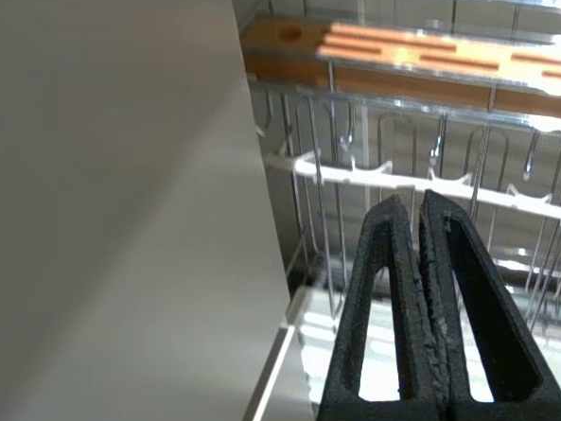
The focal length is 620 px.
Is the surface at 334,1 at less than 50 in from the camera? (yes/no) Yes
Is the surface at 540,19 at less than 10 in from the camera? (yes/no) No
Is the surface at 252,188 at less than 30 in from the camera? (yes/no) Yes
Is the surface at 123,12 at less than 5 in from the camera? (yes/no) No
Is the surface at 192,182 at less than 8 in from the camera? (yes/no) No
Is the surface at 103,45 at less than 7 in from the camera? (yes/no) No
